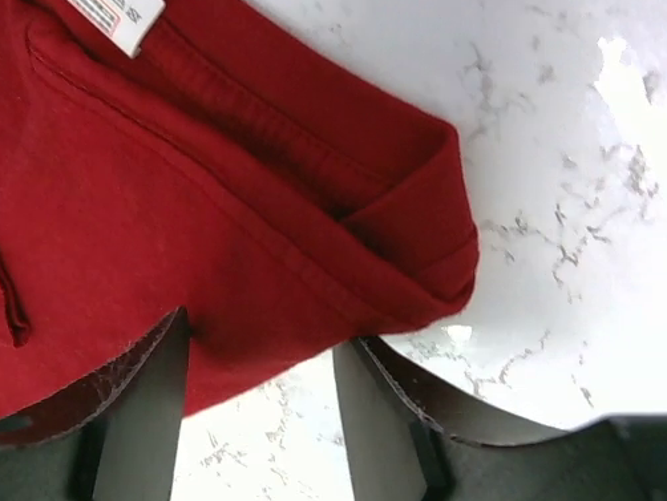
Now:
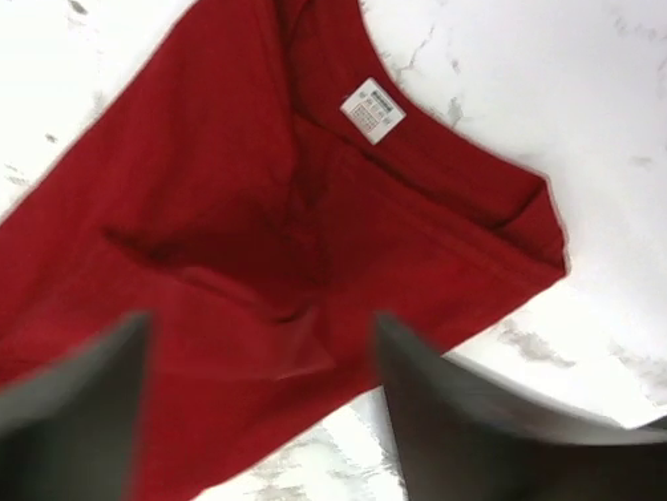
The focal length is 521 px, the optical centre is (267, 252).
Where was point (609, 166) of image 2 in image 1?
out of view
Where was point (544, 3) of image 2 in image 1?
out of view
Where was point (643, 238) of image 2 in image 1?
out of view
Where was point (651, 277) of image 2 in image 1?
out of view
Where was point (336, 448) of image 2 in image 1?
out of view
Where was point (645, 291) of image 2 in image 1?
out of view
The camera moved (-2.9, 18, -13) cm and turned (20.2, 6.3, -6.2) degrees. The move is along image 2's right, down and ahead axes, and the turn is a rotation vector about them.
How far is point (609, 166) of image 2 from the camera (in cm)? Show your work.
In image 1: out of view, so can't triangulate
Depth by eye ≈ 23.3 cm
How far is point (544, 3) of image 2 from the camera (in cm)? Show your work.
In image 1: out of view, so can't triangulate
Depth by eye ≈ 23.4 cm
